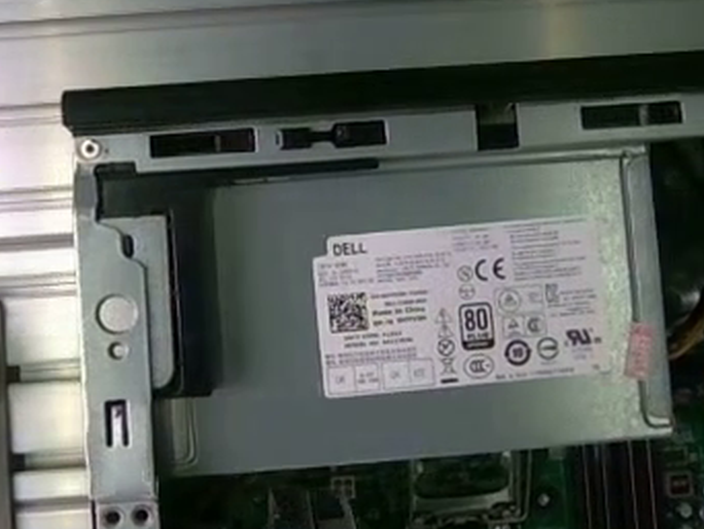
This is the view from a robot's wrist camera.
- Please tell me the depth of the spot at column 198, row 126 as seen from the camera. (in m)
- I'd estimate 0.204 m.
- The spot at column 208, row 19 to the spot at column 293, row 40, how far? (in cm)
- They're about 4.0 cm apart.
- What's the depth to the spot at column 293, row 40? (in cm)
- Roughly 37.3 cm.
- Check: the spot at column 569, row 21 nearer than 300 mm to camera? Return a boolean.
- false
